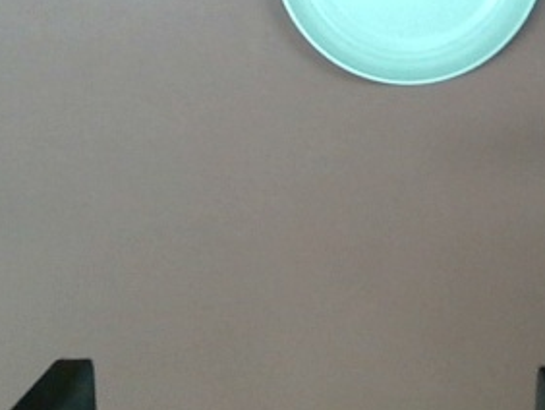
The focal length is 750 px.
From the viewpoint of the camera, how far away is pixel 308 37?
21.70 inches

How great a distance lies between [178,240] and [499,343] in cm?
28.3

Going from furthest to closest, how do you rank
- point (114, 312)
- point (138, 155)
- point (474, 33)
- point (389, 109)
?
point (114, 312)
point (138, 155)
point (389, 109)
point (474, 33)

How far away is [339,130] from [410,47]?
0.088 m

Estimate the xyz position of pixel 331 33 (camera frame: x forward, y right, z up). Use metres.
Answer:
(0.560, 0.045, 0.130)

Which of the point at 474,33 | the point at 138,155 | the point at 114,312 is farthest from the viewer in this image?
the point at 114,312

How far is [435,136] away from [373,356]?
0.199m

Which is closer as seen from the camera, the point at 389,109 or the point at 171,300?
the point at 389,109

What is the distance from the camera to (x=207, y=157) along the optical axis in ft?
2.031

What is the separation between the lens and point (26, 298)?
2.247 feet

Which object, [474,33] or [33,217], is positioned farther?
[33,217]

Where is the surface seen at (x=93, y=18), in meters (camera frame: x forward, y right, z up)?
(0.597, -0.140, 0.147)

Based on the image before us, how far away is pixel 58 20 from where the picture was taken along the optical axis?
0.602 metres

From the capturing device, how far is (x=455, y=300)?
2.050 feet

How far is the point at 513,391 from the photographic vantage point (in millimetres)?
641

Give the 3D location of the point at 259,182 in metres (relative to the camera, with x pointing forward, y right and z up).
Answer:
(0.619, -0.009, 0.019)

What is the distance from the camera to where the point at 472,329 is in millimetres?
630

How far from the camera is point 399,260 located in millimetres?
621

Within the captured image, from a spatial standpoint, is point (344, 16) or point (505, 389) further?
point (505, 389)

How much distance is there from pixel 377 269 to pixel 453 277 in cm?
6.3

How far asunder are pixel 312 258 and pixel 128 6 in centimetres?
25.0

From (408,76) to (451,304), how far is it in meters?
0.200

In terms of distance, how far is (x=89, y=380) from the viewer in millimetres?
160
